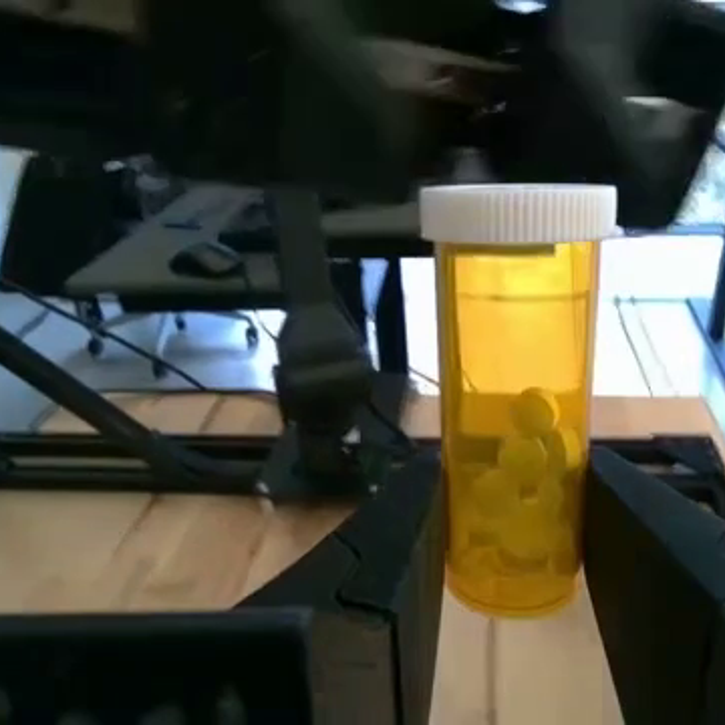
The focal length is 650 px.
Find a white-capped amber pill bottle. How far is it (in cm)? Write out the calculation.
Pixel: (516, 393)
Endpoints: (517, 184), (517, 615)
Size in pixels = 615 - 184 = 431 px
Actual size ≈ 6.0 cm
Distance from the camera = focal length * actual size / size in pixels = 650 * 6.0 / 431 = 9.0 cm
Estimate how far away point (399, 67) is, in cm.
13.4
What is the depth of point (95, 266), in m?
1.002
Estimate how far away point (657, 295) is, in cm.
303.7
